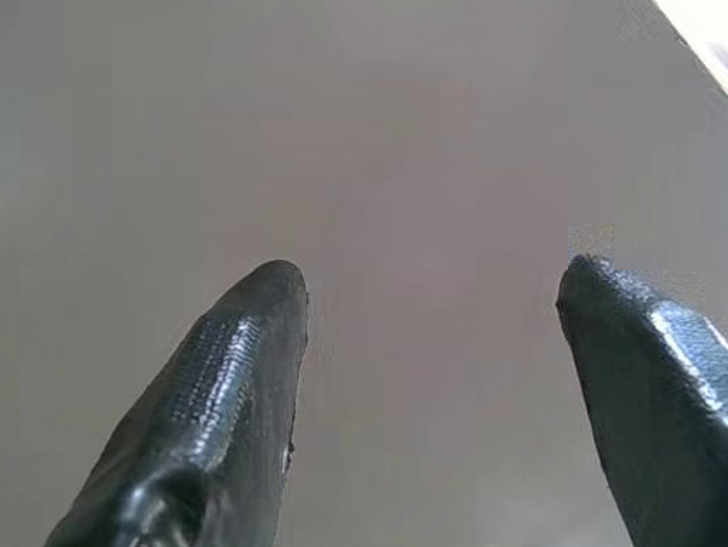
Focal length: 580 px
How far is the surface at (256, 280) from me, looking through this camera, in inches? 3.5
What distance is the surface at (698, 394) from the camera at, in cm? 6.2
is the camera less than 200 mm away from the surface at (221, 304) Yes
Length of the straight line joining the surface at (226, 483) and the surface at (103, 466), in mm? 13
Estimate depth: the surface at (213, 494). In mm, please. 60
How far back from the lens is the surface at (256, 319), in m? 0.077
